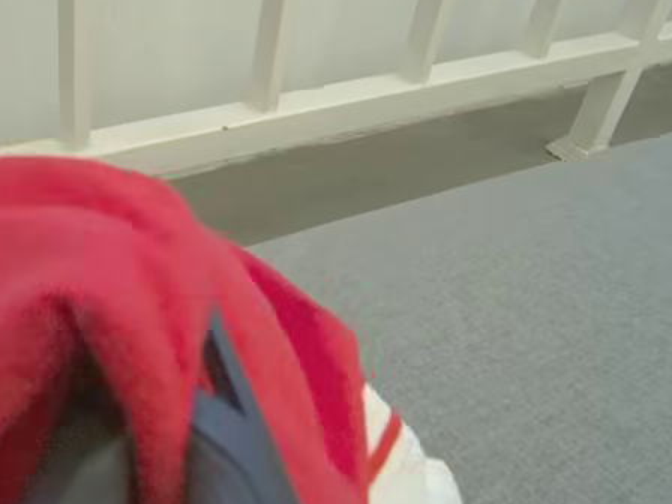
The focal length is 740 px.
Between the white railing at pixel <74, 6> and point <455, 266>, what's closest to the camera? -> Point <455, 266>
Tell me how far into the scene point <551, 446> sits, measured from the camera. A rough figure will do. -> 289mm
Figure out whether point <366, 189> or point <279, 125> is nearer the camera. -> Point <279, 125>
